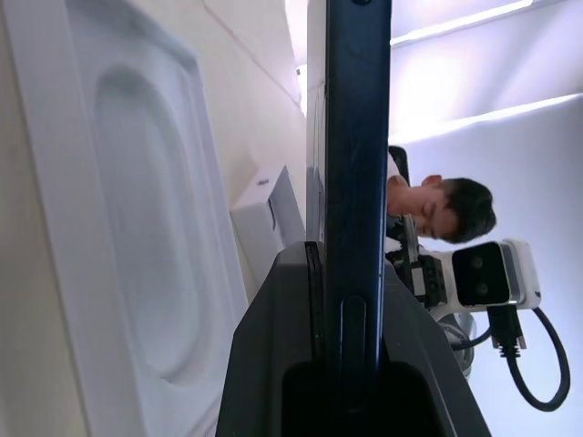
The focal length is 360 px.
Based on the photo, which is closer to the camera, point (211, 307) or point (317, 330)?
point (317, 330)

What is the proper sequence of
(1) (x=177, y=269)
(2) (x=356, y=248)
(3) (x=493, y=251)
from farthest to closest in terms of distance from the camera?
1. (3) (x=493, y=251)
2. (1) (x=177, y=269)
3. (2) (x=356, y=248)

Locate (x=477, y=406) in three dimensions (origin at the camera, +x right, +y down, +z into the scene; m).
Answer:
(0.028, 0.028, 0.054)

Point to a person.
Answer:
[447,209]

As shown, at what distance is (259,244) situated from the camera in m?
0.282

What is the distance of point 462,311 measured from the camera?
10.41 inches

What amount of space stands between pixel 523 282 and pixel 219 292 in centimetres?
19.7

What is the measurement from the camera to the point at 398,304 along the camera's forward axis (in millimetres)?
70

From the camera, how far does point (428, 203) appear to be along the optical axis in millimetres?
952

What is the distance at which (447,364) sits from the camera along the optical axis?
60 millimetres

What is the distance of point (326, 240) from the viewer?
58mm

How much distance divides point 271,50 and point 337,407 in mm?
536

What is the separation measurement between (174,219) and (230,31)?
26.0 centimetres

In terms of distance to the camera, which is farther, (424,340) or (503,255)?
(503,255)

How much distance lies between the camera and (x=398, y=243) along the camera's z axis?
277 millimetres

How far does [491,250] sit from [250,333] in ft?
0.752

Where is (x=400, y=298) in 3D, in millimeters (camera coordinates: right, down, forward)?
(21, 15, 71)

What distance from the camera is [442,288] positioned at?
0.856 ft
